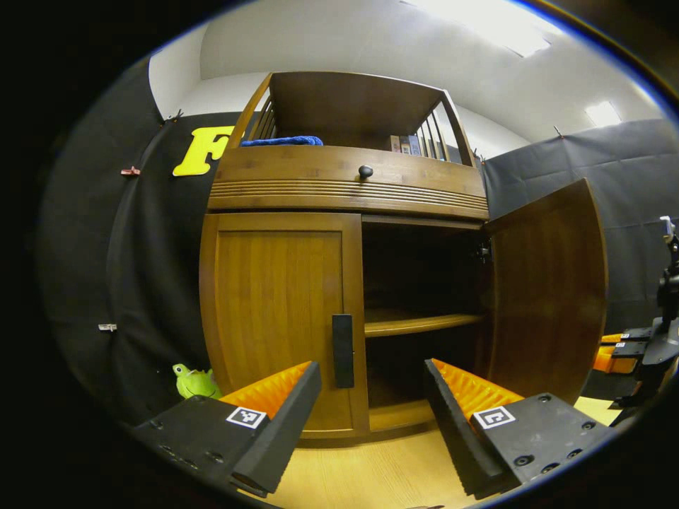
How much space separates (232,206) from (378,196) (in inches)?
10.08

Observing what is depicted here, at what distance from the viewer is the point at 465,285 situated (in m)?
0.465

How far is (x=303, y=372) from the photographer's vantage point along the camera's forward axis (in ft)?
0.426

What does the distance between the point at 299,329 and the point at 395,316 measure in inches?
9.47

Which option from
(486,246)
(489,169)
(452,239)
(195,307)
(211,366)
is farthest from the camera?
(489,169)

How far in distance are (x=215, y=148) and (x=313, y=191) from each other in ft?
2.607

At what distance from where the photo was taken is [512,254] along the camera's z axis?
31.9 centimetres

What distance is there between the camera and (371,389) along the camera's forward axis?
1.806ft

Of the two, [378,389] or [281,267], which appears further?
[378,389]

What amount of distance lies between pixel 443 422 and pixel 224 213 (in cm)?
41.0

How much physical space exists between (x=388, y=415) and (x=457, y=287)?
1.322 feet

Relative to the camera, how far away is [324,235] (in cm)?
36.5

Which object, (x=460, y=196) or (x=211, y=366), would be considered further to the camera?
(x=460, y=196)

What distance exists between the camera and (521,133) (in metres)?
1.725

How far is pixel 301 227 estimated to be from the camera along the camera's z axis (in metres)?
0.361

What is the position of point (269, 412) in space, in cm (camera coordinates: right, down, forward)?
(-3.7, 8.4, 7.9)

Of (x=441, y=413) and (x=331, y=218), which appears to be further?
(x=331, y=218)

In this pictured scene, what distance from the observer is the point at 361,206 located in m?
0.375

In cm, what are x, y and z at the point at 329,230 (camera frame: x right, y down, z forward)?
(-1.7, -4.5, 36.5)

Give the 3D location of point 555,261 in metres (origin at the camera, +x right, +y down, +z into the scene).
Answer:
(0.314, 0.010, 0.219)

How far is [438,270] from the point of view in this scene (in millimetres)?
604

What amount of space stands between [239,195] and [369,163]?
0.247 meters

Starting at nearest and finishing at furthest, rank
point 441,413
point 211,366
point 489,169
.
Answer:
1. point 441,413
2. point 211,366
3. point 489,169
